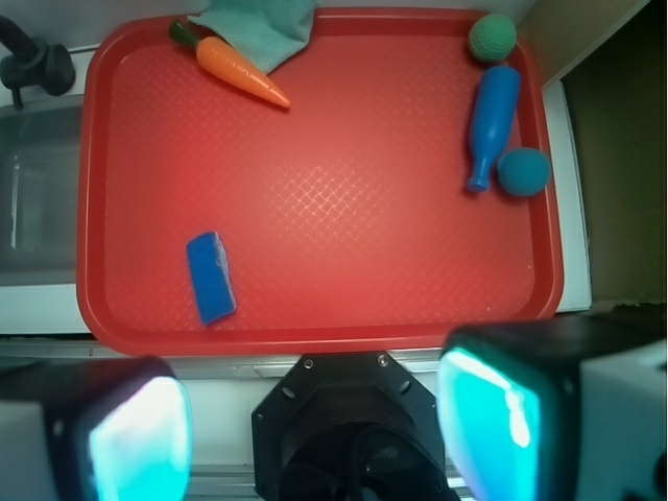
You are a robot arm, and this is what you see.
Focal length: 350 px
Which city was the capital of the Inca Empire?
Cusco was the capital of the Inca Empire.
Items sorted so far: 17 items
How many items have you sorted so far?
17 items.
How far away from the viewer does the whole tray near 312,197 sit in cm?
29.3
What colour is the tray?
Red.
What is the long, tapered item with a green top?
A toy carrot.
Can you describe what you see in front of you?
I see a red tray with a carrot, a blue bottle shaped like a bowling pin, two balls, a blue sponge-like block and a crumpled cloth on it. There's a grey basin with a dark tap to the left, and my two gripper fingers are glowing at the bottom of the view.
